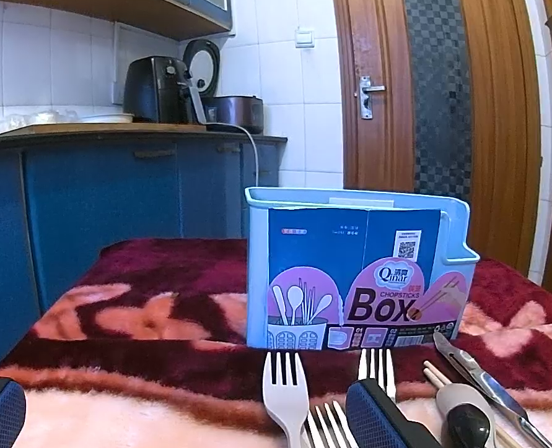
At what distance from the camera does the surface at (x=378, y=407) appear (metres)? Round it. About 0.09 metres.
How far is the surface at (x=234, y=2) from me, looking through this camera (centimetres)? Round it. The camera is 164 centimetres from the surface at (x=234, y=2).
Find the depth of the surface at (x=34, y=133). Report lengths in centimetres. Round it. Estimated at 54 centimetres.
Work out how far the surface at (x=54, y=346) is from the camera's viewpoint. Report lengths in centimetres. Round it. Somewhere near 25 centimetres.
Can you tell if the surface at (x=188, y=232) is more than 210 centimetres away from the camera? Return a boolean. false
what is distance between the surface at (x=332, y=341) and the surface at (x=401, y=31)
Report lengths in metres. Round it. About 1.53 metres.
